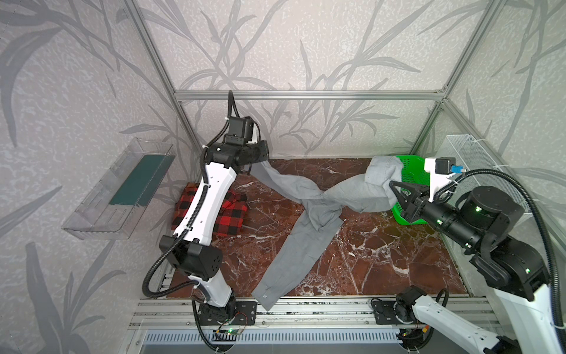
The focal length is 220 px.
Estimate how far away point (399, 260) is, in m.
0.883
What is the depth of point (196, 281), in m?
0.521
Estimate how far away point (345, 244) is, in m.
0.924
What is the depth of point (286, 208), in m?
1.044
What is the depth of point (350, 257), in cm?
88.9
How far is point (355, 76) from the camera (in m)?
0.936
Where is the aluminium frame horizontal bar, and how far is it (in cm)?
(178, 94), 96.4 cm
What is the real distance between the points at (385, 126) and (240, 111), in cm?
74.6
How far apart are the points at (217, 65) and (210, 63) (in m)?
0.028
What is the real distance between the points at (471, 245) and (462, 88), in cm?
78.2
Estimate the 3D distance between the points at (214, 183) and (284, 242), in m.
0.530
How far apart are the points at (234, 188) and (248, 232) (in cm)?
26.7
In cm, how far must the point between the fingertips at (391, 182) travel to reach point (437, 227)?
14.5
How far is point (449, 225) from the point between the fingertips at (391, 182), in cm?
15.8
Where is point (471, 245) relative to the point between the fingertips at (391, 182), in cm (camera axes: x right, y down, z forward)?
8.5, 11.3, -14.7
